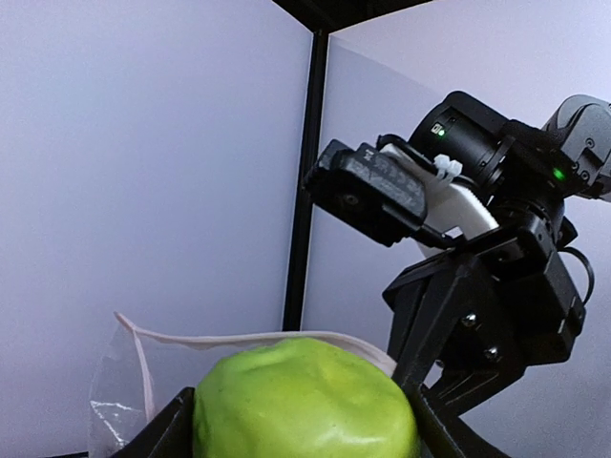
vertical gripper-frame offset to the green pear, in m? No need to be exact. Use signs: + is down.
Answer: -0.02
